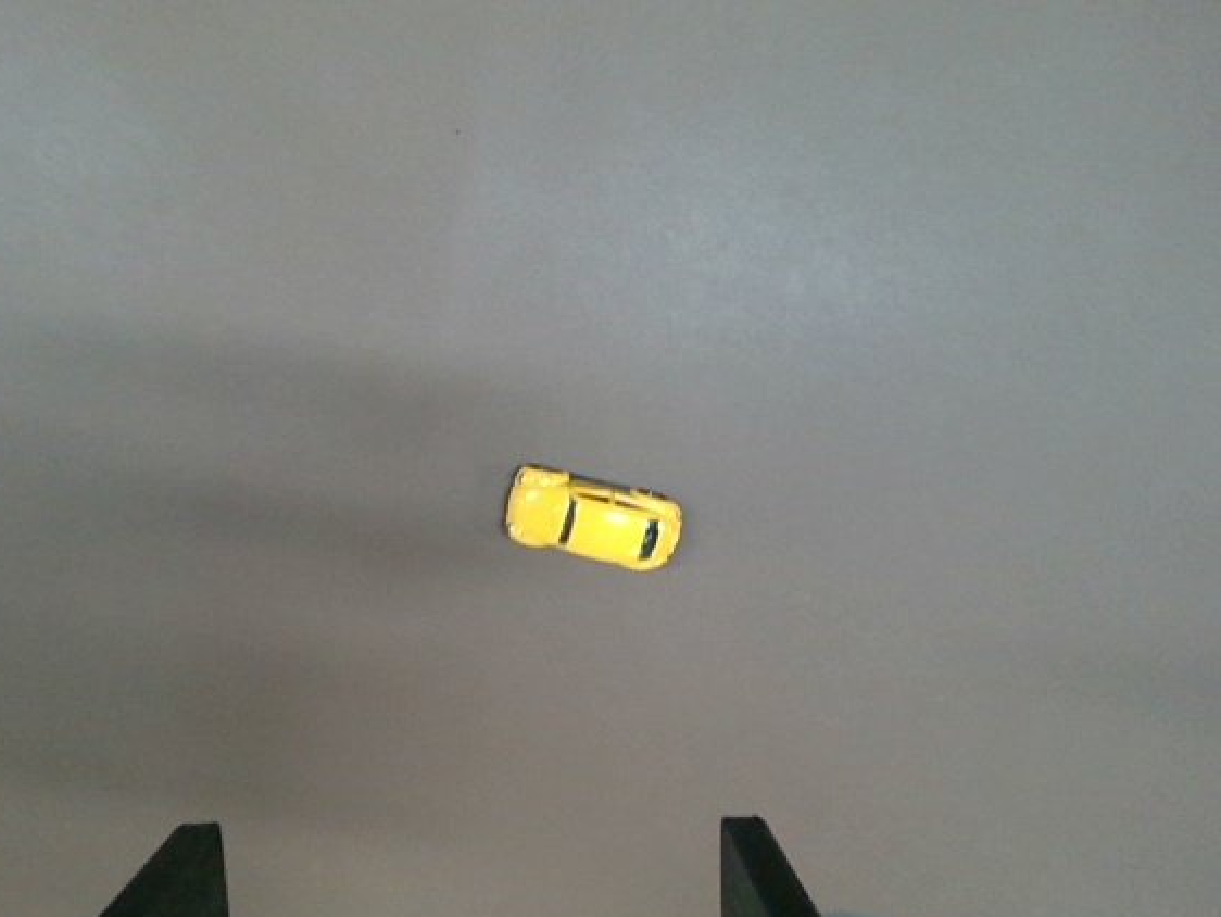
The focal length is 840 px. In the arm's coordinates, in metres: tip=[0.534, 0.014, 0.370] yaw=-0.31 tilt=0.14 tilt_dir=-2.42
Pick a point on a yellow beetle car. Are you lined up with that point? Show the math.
Yellow beetle car: at (581, 516)
Spot straight below the gripper: (549, 490)
Gap right in the image ≈ 0.019 m
Gap up in the image ≈ -0.014 m
Image right, in the arm's axes = (cos(yaw), sin(yaw)) = (cos(-0.31), sin(-0.31)) = (0.952, -0.305)
Image up, in the arm's axes = (-sin(yaw), cos(yaw)) = (0.305, 0.952)
Move = gap right × image right + gap up × image up = 0.019 × (0.952, -0.305) + (-0.014) × (0.305, 0.952) = (0.014, -0.019) m
Target = tip + move = (0.534, 0.014) + (0.014, -0.019) = (0.548, -0.005) m
Length of the move = √(0.014² + (-0.019)²) = 0.024 m
Lined up (within 0.02 m)? 0.024 ≥ 0.02, so no
